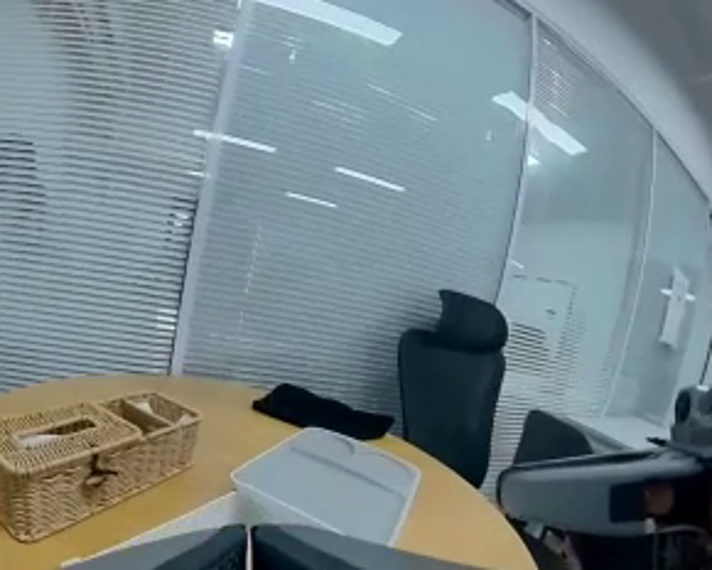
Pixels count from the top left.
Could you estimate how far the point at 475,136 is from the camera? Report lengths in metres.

Roughly 1.304 metres.

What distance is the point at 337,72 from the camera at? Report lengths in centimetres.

The point at 337,72 sits about 107.0 centimetres away.

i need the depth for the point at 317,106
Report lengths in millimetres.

It's roughly 1047 millimetres from the lens.

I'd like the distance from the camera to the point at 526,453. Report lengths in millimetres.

Roughly 1357 millimetres.

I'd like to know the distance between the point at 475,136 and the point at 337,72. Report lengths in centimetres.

Looks like 52.0 centimetres.

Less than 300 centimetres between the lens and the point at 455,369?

yes

